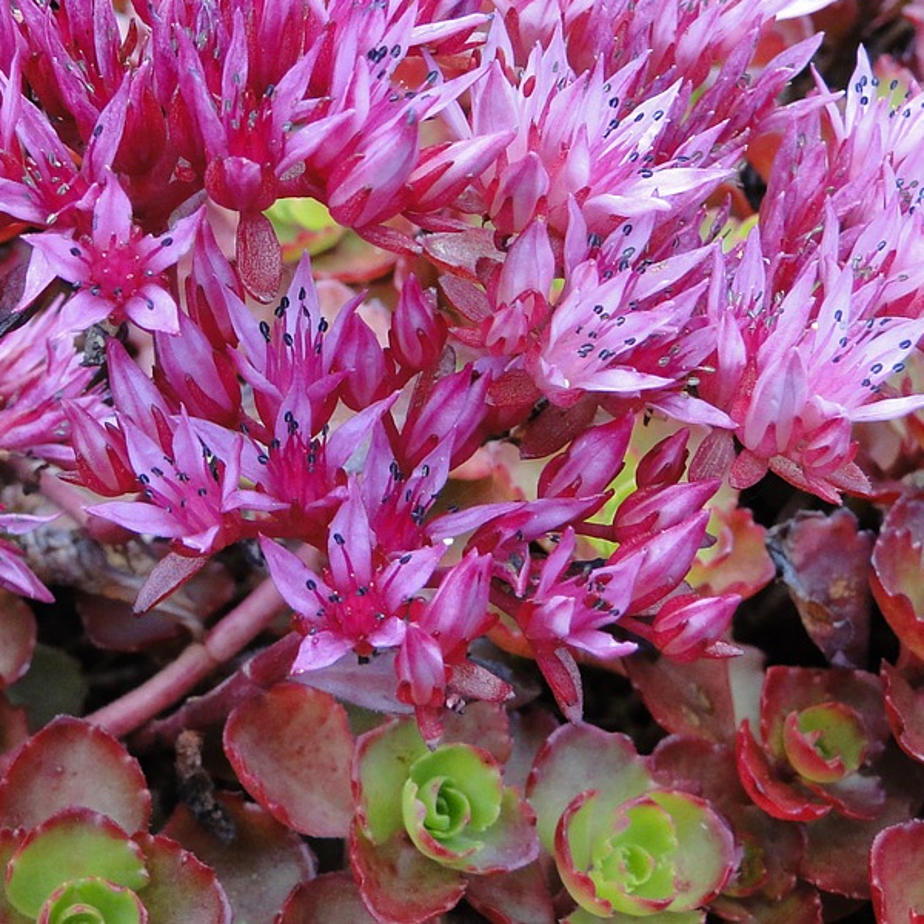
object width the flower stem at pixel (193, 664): 0.3 centimeters.
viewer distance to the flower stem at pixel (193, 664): 16.1 centimeters.
